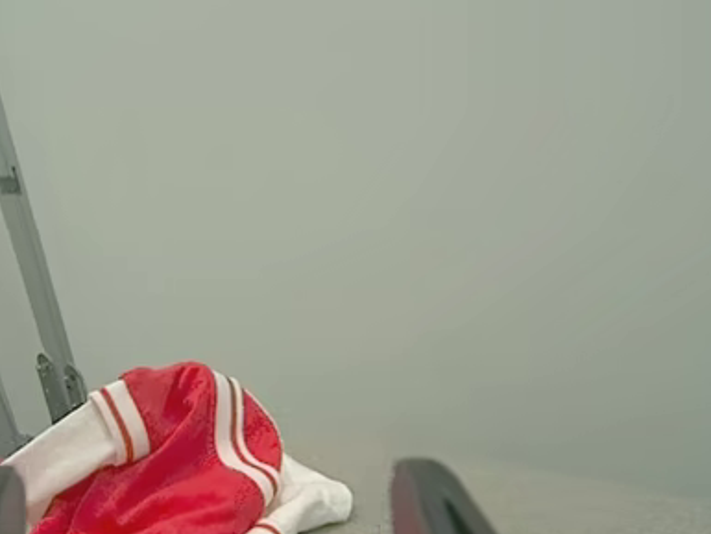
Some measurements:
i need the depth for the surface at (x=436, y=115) 792mm
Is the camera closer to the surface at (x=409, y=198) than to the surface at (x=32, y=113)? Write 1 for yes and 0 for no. 1
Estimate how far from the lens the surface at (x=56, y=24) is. 1017mm
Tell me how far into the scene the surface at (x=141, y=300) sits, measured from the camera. 1081mm
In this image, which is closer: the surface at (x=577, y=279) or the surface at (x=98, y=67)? The surface at (x=577, y=279)
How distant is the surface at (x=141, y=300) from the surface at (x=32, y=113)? 261mm
